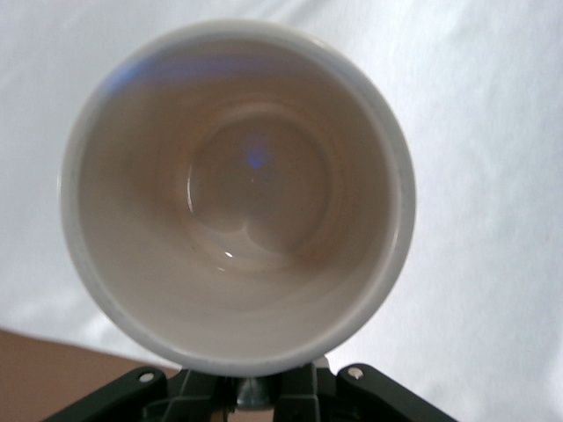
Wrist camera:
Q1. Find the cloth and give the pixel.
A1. (x=493, y=176)

